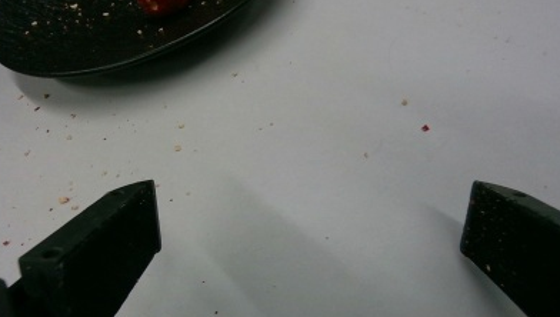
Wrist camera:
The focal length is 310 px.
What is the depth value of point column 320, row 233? 109 millimeters or so.
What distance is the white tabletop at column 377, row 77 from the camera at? Somewhere near 143 millimeters.
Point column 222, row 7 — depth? Maybe 166 millimeters.
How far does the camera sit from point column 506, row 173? Maybe 108 millimeters.
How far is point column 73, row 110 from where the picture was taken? About 173 millimeters.
